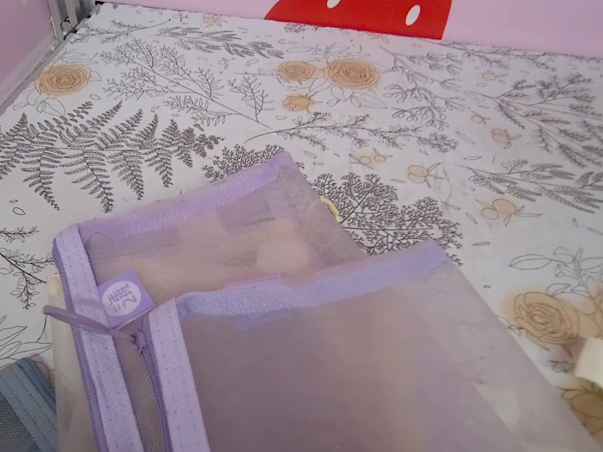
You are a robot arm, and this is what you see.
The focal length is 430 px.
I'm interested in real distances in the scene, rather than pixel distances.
Going straight from the spot at x=307, y=276 to the spot at x=13, y=117 covers 230 mm.
Going straight from the spot at x=431, y=92 to the spot at x=71, y=81 covers 265 mm.
Going straight from the spot at x=134, y=86 to the spot at x=139, y=148 covers 69 mm.
